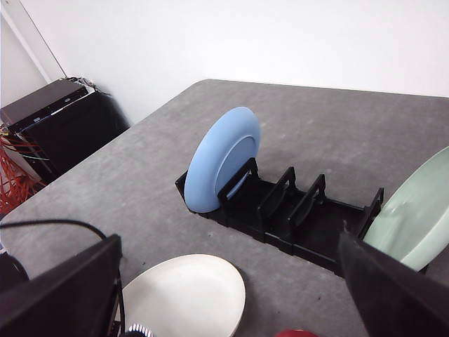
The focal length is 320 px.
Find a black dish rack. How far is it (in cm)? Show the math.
Position in the image: (303, 222)
Opposite edges: (232, 177), (365, 233)
Apparent size = sqrt((365 - 232)**2 + (233 - 177)**2) = 144 px
Real size ~ 22.6 cm
Distance = focal length * real size / apparent size = 320 * 22.6 / 144 = 50.2 cm
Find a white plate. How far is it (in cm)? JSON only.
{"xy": [191, 295], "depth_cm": 47.6}
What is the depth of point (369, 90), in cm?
77.3
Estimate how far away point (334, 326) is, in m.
0.390
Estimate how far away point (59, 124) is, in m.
1.646
